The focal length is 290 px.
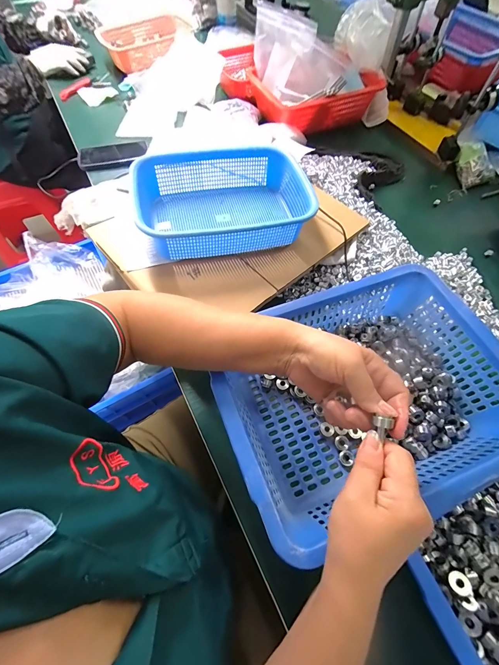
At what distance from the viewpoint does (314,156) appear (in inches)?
28.35

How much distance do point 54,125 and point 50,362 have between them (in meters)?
1.325

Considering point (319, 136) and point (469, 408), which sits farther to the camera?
point (319, 136)

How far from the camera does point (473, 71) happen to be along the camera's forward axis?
788mm

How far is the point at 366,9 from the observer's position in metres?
0.703

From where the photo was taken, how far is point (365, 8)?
27.82 inches

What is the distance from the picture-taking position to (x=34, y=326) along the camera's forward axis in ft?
0.773

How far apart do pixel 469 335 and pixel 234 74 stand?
0.964 m

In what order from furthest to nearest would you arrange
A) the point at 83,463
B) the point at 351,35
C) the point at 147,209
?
the point at 351,35, the point at 147,209, the point at 83,463

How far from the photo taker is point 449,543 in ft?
1.059

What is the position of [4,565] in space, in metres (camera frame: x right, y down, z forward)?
(-0.116, 0.111, 0.136)

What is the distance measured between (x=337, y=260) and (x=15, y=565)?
21.50 inches

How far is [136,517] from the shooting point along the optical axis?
0.694 ft

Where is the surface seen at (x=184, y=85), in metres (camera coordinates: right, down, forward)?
(-0.201, -0.760, 0.906)

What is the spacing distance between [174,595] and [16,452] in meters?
0.147

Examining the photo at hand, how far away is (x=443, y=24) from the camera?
2.278ft

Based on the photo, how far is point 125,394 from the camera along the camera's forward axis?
789 millimetres

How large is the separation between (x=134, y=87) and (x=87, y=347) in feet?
3.080

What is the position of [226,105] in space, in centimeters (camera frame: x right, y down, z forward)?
(-5.7, -56.3, 73.0)

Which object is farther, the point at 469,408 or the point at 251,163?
the point at 251,163

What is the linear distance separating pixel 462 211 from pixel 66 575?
0.864 m

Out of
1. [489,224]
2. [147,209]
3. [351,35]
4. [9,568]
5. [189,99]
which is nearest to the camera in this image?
[9,568]

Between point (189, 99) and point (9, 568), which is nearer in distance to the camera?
point (9, 568)
